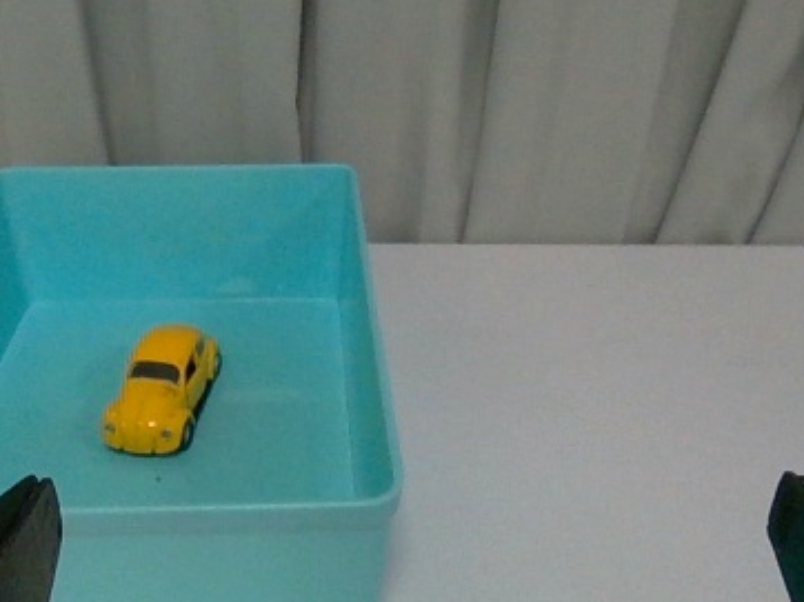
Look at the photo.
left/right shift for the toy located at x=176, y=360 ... Left: 9 centimetres.
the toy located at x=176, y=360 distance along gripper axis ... 33 centimetres.
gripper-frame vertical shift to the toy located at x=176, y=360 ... Down: 20 centimetres.
